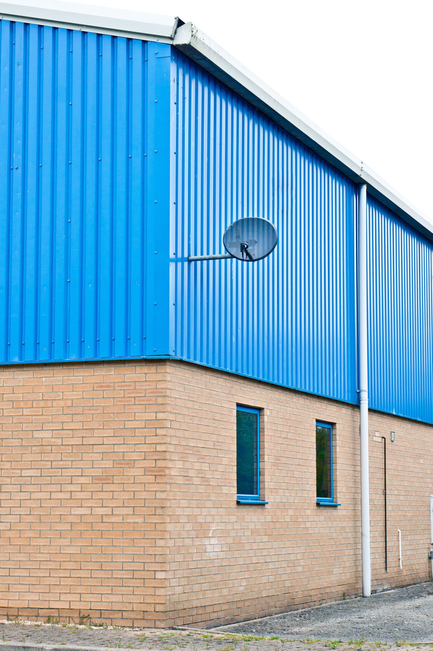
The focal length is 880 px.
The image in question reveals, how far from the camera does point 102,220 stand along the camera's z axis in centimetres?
1166

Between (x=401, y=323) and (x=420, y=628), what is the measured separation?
871cm

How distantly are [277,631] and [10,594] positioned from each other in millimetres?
3482

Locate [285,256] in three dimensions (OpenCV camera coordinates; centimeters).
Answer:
(115, -116, 1469)

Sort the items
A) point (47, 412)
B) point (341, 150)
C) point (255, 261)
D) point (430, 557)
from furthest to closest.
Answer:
1. point (430, 557)
2. point (341, 150)
3. point (255, 261)
4. point (47, 412)

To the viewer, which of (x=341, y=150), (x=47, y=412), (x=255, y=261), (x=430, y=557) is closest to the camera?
(x=47, y=412)

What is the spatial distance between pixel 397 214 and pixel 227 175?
7.70 m

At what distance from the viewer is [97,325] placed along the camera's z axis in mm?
11430

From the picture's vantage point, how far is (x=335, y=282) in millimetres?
16469

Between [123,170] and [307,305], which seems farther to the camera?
[307,305]

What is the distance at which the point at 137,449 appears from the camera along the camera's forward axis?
1100cm

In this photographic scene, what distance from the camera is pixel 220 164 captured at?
12969mm

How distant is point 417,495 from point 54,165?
12.0m

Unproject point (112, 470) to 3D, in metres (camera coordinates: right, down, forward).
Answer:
(-1.31, 1.82, 11.05)

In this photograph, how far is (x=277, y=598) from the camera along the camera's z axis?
13.3 m

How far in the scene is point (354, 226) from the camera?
17562 mm

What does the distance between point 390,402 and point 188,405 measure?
8.18m

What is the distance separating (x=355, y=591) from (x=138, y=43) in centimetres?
1028

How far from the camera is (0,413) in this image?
1174 centimetres

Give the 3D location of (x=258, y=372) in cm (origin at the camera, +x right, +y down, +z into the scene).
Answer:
(64, 72, 1348)

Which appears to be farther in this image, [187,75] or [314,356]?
[314,356]

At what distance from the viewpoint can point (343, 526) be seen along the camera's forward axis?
1595cm
